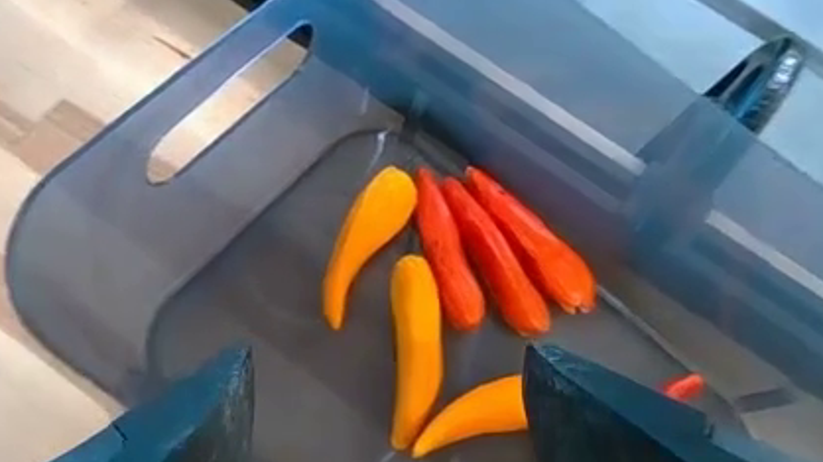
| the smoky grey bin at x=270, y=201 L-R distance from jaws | Left by 0.034 meters |
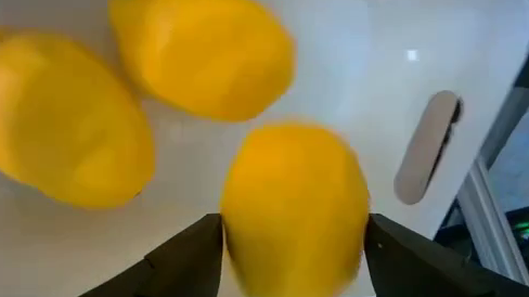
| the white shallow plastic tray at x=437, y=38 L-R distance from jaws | Right by 0.061 meters |
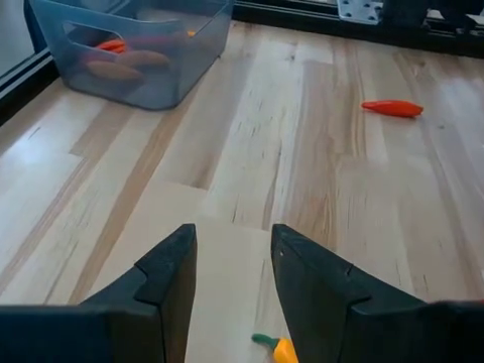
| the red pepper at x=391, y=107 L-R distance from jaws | Right by 0.165 meters |
